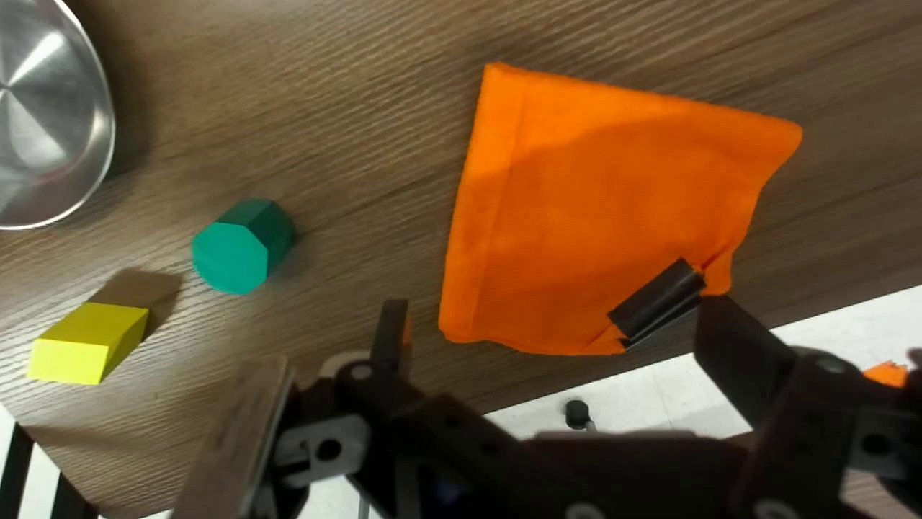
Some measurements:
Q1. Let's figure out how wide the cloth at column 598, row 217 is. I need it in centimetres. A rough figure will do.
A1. 16 centimetres

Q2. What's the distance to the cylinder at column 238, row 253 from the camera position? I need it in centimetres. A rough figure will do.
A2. 26 centimetres

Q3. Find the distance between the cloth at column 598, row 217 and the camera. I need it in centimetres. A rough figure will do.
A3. 29 centimetres

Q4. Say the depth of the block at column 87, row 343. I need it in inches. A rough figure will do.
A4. 11 inches

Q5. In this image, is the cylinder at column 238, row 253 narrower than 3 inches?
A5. yep

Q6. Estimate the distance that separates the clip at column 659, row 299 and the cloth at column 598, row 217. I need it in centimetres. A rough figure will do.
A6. 6 centimetres

